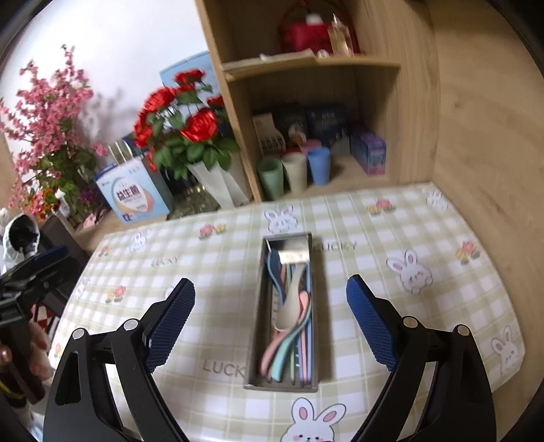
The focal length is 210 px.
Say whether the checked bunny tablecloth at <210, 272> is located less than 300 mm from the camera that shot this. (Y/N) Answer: N
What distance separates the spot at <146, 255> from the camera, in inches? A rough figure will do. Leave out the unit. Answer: 21
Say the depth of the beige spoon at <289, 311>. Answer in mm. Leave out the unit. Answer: 308
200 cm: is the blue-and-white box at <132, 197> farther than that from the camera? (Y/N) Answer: N
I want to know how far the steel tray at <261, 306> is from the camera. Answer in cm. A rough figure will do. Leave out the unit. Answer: 32
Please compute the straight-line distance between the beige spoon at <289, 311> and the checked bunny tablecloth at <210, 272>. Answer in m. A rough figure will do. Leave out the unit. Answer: 0.20
